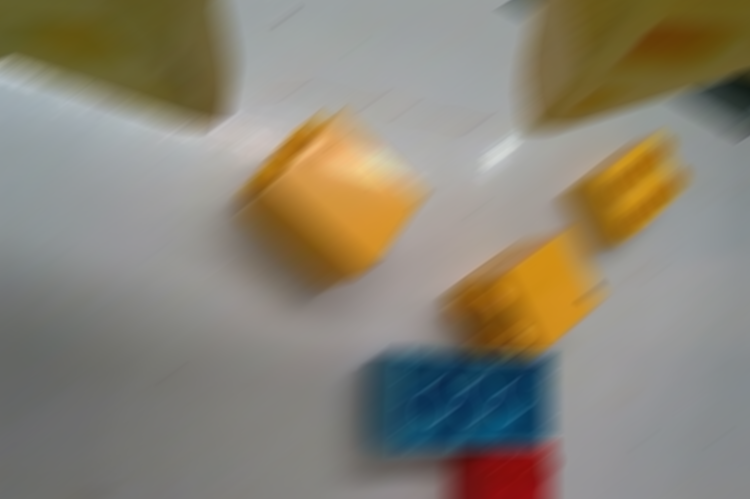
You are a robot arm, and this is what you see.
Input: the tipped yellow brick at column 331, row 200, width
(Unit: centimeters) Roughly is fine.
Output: The span of the tipped yellow brick at column 331, row 200 from edge to edge is 4 cm.
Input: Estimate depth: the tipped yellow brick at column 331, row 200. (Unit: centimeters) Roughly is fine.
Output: Looking through the camera, the tipped yellow brick at column 331, row 200 is about 16 cm away.
